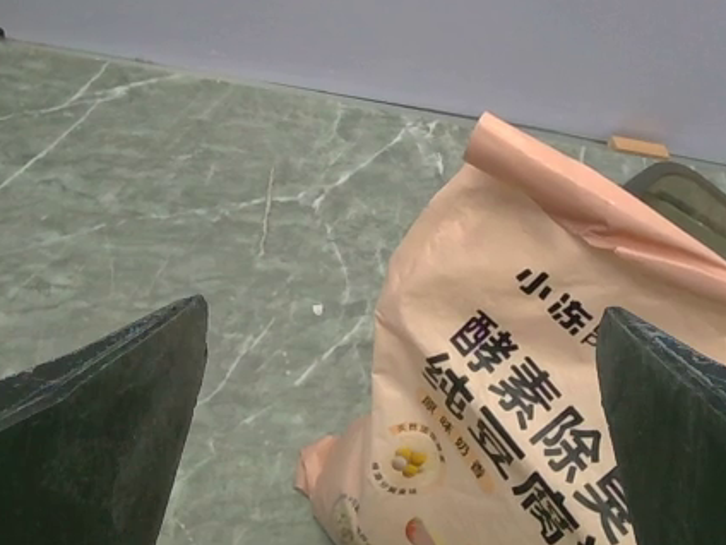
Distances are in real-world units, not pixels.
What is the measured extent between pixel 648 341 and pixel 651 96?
718 mm

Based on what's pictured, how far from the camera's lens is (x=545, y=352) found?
0.270 m

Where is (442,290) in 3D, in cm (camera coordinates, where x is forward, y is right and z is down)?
(28.7, 3.5, 0.8)

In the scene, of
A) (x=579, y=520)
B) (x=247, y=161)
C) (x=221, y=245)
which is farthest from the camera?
(x=247, y=161)

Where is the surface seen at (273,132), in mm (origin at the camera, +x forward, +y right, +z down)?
(643, -85, -133)

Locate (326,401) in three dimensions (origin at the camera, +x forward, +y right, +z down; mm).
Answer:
(474, -24, 89)

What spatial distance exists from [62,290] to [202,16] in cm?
31.3

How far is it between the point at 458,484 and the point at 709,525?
229 millimetres

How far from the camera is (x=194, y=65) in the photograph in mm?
682

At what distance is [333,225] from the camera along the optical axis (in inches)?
22.96

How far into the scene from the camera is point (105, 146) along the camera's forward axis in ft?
1.921

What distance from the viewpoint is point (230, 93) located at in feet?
2.190

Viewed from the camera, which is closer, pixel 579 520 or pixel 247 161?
pixel 579 520

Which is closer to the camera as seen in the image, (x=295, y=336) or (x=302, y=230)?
(x=295, y=336)

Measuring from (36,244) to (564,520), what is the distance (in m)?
0.418

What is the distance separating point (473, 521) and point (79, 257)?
34.9cm

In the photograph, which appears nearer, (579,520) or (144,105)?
(579,520)

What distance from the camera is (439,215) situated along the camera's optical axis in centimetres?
28.8

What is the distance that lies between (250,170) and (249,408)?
23.3cm

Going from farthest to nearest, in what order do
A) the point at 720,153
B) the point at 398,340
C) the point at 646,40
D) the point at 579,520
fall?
the point at 720,153 > the point at 646,40 > the point at 398,340 > the point at 579,520

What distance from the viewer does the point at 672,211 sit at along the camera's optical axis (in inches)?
23.65

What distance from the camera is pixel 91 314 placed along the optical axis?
1.575ft

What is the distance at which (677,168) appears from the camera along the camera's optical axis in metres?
0.547
